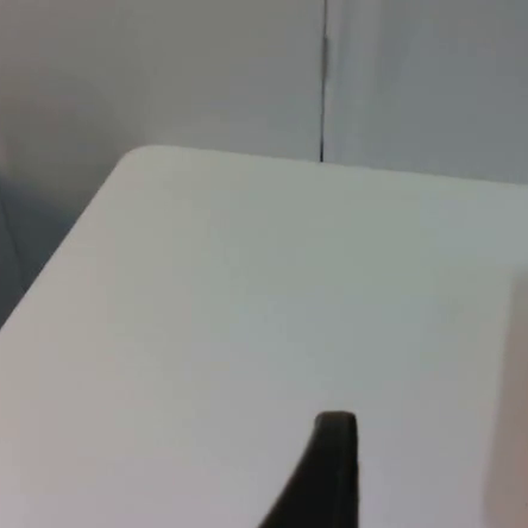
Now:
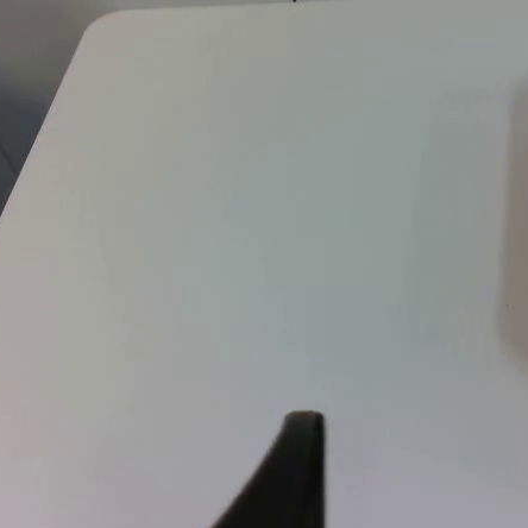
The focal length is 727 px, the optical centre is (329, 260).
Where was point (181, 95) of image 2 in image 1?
[202, 231]
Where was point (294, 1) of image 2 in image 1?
[320, 162]
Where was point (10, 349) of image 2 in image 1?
out of view
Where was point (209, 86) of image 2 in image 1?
[231, 226]
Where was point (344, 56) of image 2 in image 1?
[361, 219]
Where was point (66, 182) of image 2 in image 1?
[77, 297]
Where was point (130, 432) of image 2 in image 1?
out of view
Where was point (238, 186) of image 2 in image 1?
[244, 325]
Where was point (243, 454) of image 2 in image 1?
out of view
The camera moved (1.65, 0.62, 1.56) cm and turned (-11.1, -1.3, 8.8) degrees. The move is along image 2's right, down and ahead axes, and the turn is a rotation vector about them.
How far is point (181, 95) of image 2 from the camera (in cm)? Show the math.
Match in image 1: (202, 231)
Lens distortion: small
With the camera's turn undone = (202, 231) rotated by (11.1, 1.3, -8.8) degrees = (202, 107)
Parallax in x = 202 - 181 = 21 px
Pixels from centre = 202 - 329 = -127 px
Depth = (focal length · move right - pixels from centre · move ahead) / parallax = (727 · 1.65 - (-127) · 1.56) / 21 = (1199.55 - (-198.12)) / 21 = 1397.67 / 21 = 66.6 cm
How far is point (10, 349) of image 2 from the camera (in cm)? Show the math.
Match in image 1: out of view, so can't triangulate
Depth by eye ≈ 49.0 cm
